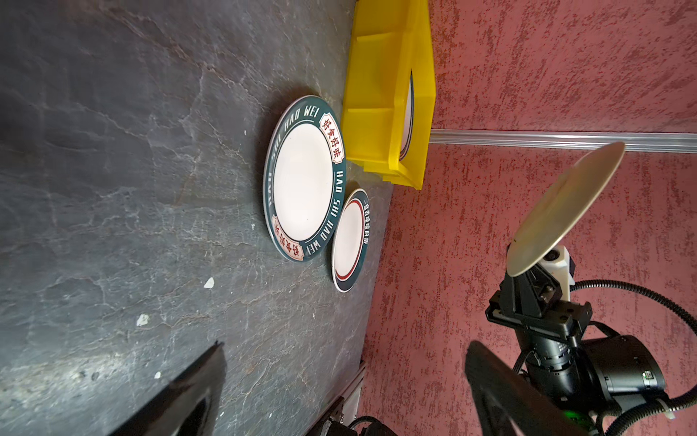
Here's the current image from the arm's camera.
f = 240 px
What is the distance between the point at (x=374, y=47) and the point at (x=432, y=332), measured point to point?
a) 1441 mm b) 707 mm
b
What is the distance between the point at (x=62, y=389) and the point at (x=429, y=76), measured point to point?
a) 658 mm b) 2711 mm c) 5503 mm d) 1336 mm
a
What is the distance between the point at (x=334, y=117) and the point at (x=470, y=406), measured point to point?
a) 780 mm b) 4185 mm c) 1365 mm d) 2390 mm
a
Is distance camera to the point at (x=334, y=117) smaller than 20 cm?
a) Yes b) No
b
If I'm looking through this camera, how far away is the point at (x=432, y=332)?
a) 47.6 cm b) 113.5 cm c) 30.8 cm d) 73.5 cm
d
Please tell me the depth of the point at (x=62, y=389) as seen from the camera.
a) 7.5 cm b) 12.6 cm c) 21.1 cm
b
